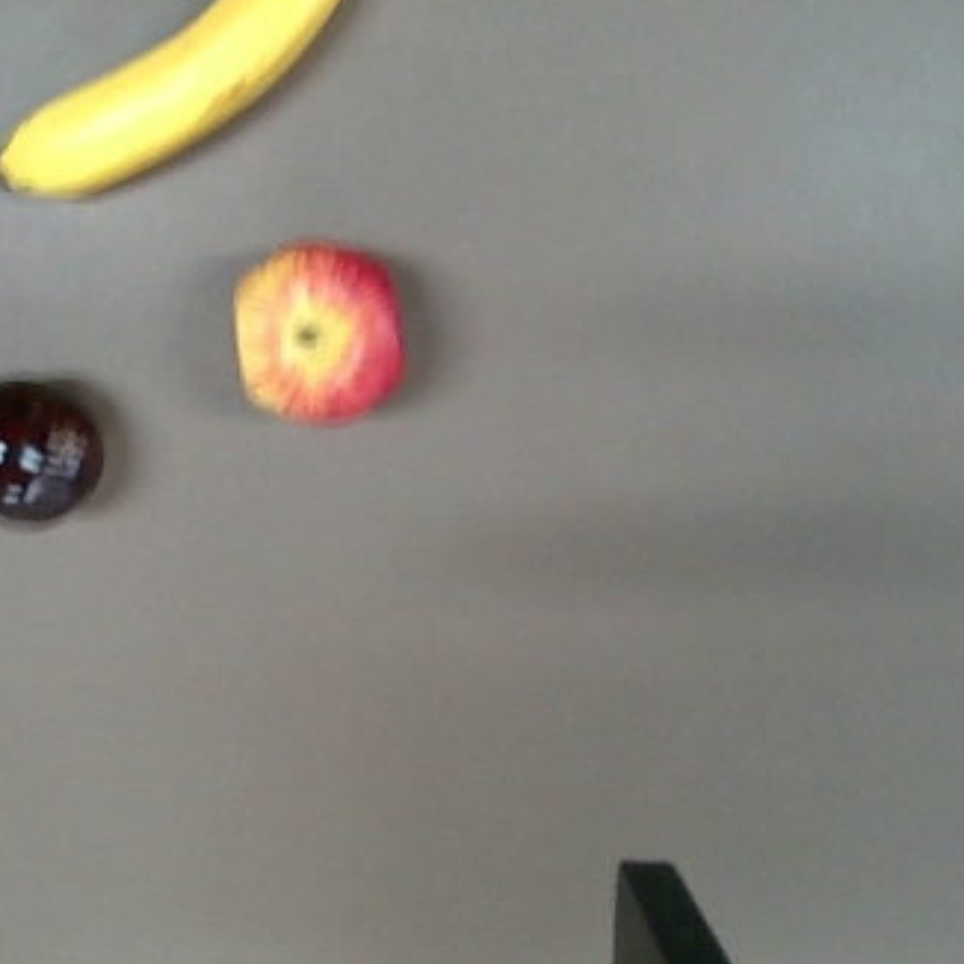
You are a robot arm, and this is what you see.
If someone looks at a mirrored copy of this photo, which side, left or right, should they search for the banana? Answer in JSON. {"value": "right"}
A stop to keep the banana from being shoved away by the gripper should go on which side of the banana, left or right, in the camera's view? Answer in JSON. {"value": "left"}
